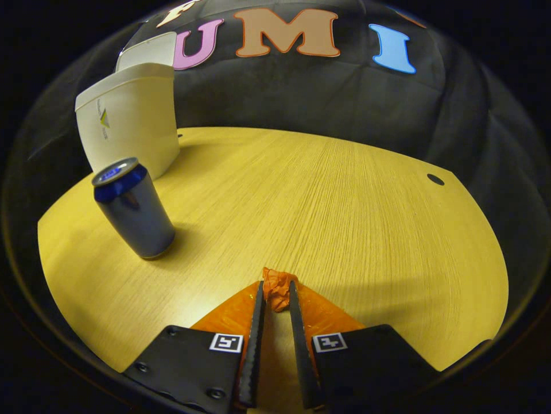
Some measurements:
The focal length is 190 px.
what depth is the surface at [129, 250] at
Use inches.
6.8

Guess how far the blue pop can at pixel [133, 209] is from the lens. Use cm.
12.6

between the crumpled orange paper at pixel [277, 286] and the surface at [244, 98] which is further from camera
surface at [244, 98]

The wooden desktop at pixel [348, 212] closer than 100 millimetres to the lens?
Nope.

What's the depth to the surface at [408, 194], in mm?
300

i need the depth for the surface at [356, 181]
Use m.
0.317

